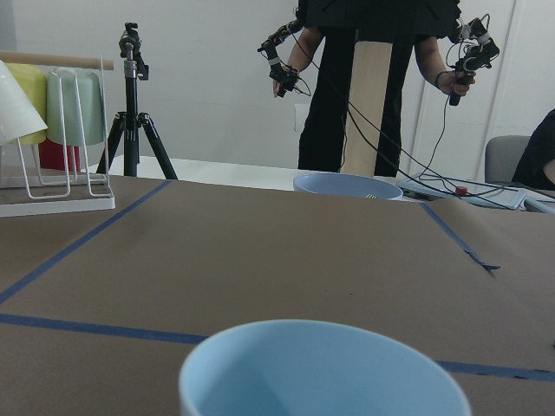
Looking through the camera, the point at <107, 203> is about 0.490 m away.
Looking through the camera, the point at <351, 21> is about 1.090 m away.
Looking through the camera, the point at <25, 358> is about 0.234 m away.
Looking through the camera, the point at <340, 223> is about 0.510 m away.
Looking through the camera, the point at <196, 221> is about 0.474 m away.
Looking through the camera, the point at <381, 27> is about 1.090 m away.
